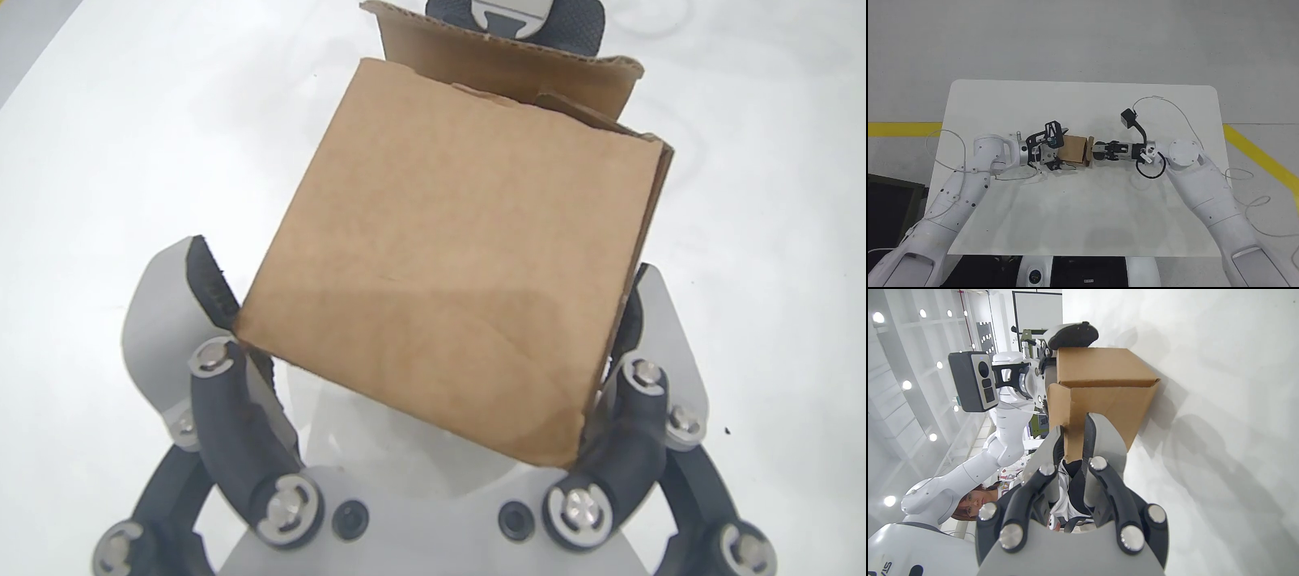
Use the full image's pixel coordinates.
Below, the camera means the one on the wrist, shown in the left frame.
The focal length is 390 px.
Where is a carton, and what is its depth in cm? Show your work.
Location: (462, 249)
Endpoints: (398, 409), (542, 48)
Span in pixels = √((542 − 398)² + (409 − 48)²) = 389 px
Physical span ≈ 9.3 cm
Distance from the camera = focal length × physical span ÷ span in pixels = 390 × 9.3 ÷ 389 = 9.3 cm
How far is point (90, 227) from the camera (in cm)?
18.3
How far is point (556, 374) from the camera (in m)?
0.088
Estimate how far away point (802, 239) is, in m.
0.186
